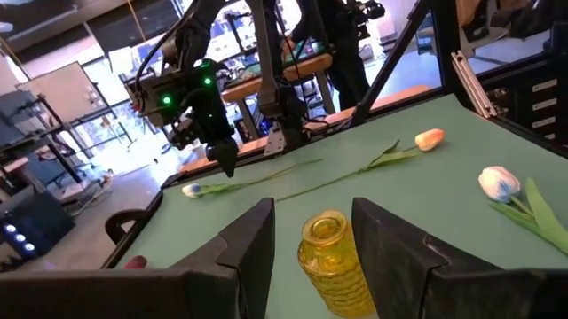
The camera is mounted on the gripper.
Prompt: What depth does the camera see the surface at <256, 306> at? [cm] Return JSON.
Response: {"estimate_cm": 7.5}

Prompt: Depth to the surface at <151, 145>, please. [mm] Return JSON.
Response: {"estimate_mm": 4053}

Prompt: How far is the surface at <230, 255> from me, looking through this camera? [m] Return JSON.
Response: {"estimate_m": 0.064}

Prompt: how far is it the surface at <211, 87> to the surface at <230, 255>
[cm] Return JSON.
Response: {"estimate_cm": 46.2}

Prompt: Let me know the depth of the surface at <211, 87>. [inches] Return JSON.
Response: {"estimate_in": 19.1}

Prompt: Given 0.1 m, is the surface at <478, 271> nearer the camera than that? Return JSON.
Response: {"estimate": true}

